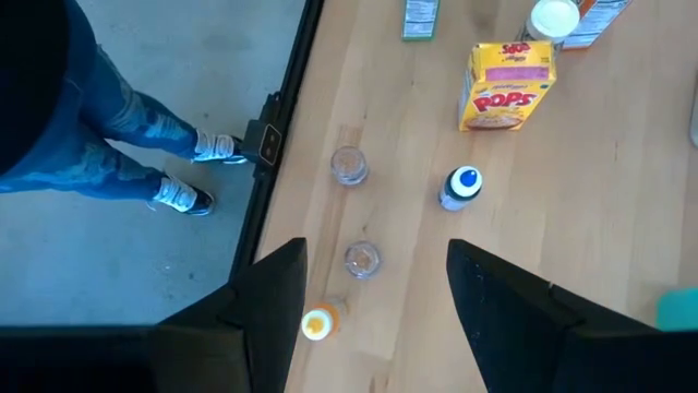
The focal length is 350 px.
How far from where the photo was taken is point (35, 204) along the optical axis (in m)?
1.466

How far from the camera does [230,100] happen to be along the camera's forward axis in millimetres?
1447

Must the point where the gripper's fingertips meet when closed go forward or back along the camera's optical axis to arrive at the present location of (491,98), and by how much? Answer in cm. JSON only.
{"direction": "forward", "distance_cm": 25.1}

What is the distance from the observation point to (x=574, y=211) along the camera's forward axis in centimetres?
40.8

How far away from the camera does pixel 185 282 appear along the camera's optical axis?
1.310 m

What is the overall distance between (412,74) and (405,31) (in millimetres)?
55

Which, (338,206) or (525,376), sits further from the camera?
(338,206)

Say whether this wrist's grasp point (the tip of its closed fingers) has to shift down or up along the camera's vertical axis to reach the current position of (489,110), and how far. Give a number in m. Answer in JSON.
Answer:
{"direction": "up", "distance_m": 0.110}

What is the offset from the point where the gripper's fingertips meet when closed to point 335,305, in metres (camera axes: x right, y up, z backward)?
(-0.024, -0.104, -0.281)

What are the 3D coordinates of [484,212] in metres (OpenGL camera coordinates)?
(0.164, -0.021, -0.422)

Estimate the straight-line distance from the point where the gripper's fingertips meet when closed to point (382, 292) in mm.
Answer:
328

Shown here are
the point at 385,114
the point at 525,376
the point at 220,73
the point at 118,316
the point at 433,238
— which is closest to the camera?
the point at 525,376

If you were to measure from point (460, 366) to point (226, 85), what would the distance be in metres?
1.396

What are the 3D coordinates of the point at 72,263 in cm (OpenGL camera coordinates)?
(-109.0, -27.5, -139.0)

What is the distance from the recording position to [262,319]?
0.066 metres

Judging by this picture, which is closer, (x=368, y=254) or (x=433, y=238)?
(x=368, y=254)

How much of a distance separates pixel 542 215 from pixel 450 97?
7.16 inches

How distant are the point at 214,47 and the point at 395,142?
4.425ft

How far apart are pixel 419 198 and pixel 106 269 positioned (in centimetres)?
141.5

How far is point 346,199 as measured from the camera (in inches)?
17.61

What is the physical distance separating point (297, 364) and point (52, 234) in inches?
59.94

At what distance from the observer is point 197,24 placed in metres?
1.537

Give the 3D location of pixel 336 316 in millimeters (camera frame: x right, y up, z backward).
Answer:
(-11, -124, -359)

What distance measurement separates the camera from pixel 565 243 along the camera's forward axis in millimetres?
403

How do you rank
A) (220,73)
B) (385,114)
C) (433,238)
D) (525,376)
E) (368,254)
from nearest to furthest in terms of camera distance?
(525,376) < (368,254) < (433,238) < (385,114) < (220,73)

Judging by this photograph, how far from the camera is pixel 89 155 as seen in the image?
0.786 metres
